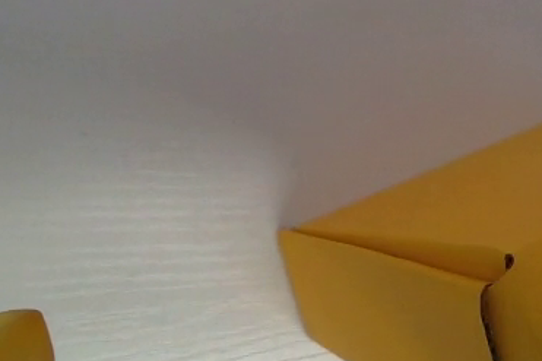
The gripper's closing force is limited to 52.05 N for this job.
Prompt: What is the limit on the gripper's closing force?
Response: 52.05 N

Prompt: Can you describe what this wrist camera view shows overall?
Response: The view is a close-up of pale surfaces, with a whitish, faintly grained area at the lower left and a smoother greyish-mauve area above. Orange-yellow angular parts, probably the gripper's fingers, come in from the right side and the bottom left corner.

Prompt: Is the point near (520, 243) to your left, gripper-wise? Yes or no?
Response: no

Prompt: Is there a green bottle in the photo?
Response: No, there isn't one.

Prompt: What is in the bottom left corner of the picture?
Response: An orange-yellow tip, probably a gripper finger

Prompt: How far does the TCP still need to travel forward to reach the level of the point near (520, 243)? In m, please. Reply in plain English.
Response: Only counting the approach direction, the point near (520, 243) is forward of the fingertip plane by 0.013 m.

